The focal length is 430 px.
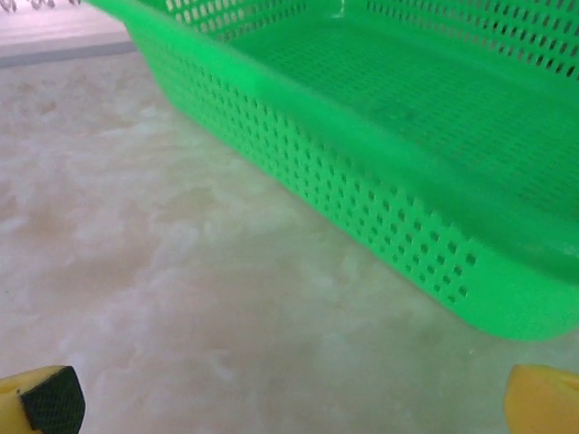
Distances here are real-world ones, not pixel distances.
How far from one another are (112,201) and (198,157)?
6.0 cm

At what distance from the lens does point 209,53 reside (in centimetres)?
17.3

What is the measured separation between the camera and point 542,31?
0.287 meters

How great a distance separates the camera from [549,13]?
0.280m

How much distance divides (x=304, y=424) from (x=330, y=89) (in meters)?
0.233

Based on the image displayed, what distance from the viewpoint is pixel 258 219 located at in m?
0.242

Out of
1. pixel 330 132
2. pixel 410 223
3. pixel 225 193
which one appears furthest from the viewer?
pixel 225 193

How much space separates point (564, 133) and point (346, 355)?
19.9 centimetres

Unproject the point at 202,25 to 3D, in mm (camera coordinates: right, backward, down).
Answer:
(-67, -335, -148)

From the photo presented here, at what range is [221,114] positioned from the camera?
0.245 m

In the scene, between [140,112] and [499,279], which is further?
[140,112]

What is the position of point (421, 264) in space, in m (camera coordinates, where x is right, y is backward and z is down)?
(0.053, -0.173, 0.019)

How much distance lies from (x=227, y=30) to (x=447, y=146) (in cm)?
20.2

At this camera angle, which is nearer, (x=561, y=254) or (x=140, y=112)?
(x=561, y=254)

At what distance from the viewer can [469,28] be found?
324 mm

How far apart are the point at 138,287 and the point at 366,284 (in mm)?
112

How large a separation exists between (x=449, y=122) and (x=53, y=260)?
9.86 inches

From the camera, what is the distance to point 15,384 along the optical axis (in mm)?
81

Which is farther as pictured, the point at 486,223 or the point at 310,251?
the point at 310,251

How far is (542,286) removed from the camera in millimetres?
129

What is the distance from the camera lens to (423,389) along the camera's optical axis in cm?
17.0

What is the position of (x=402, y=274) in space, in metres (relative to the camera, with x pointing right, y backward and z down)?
(0.055, -0.209, 0.028)

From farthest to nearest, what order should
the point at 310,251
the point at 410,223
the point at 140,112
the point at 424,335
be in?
the point at 140,112
the point at 310,251
the point at 424,335
the point at 410,223
